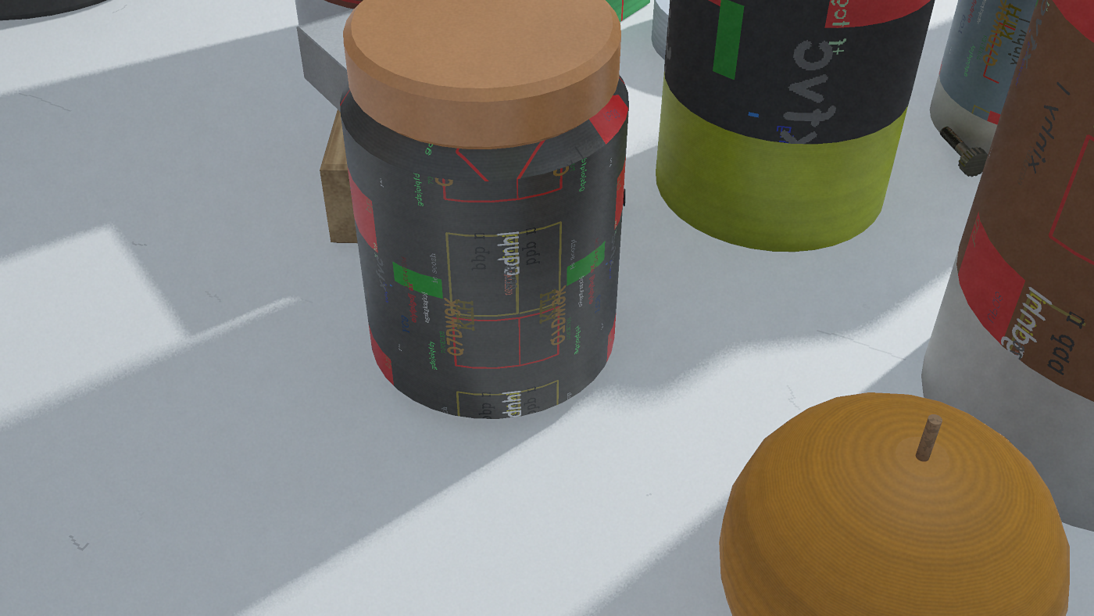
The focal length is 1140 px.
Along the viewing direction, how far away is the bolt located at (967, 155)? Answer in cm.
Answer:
38.1 centimetres or so.
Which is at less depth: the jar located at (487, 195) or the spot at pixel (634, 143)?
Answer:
That would be the jar located at (487, 195).
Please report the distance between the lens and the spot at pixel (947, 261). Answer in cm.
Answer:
Its depth is about 35.3 centimetres.
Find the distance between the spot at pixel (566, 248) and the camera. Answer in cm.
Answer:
The camera is 26.4 centimetres from the spot at pixel (566, 248).
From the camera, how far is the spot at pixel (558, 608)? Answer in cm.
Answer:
It's about 26.0 centimetres away.
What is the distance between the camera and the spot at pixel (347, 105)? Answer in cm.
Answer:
26.3 centimetres.
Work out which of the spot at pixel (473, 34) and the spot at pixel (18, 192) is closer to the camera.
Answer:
Going with the spot at pixel (473, 34).
